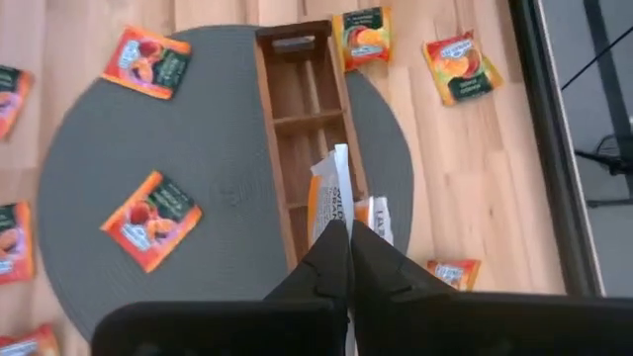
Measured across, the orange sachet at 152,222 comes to 7.6 centimeters.
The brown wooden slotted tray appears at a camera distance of 33.7 centimeters.
